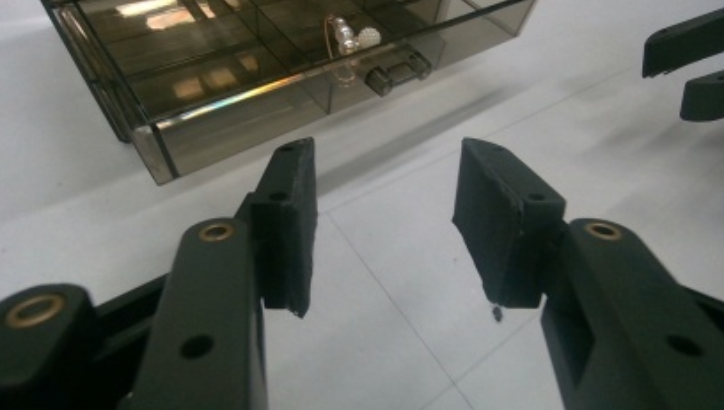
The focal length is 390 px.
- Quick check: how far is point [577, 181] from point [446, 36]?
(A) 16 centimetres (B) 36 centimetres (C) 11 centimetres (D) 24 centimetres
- (C) 11 centimetres
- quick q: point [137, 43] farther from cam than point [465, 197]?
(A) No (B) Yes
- (B) Yes
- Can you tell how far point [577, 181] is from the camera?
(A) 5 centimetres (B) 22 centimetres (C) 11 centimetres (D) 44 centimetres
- (B) 22 centimetres
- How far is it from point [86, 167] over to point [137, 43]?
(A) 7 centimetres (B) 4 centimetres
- (A) 7 centimetres
